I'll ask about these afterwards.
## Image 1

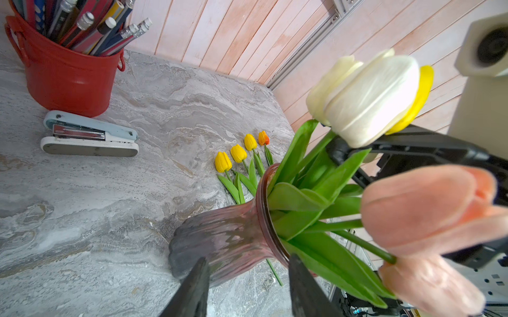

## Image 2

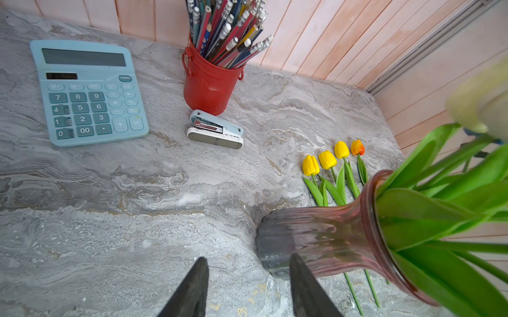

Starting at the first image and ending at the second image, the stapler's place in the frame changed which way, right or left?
right
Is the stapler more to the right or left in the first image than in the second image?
left
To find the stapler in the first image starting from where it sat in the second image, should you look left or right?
left
